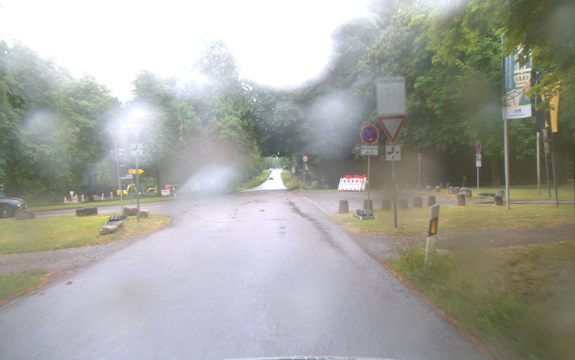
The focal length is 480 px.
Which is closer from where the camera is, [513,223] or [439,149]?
[513,223]

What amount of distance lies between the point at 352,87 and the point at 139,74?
22252mm

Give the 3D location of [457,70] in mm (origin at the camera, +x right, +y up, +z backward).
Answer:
(14243, 8802, -41747)

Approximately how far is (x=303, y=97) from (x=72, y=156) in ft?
74.9

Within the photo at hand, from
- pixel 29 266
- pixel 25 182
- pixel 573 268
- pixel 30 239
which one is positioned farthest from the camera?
pixel 25 182

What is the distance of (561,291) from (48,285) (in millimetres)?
7898

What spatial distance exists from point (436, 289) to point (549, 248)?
4653mm

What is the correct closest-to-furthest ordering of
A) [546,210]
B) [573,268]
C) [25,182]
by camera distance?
[573,268] < [546,210] < [25,182]

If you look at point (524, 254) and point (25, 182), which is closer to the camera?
point (524, 254)

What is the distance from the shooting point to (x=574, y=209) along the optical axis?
53.8 ft

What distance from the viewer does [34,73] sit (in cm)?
4283

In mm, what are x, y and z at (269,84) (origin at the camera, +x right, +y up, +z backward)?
(-2486, 9456, -51737)

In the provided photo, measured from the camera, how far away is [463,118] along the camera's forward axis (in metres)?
42.3

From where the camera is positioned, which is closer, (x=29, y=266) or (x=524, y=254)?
(x=524, y=254)

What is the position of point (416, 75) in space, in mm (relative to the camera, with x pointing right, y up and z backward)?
(11742, 9129, -45615)

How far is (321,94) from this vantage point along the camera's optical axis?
5079 centimetres

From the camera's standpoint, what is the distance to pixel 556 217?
14186 millimetres

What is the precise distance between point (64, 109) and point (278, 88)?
20.8 m

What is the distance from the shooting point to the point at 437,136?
45451mm

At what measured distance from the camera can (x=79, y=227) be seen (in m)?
17.8

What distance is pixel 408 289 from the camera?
6.83 meters

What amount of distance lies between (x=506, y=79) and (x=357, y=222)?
27.3 ft

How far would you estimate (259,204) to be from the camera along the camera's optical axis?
977 inches
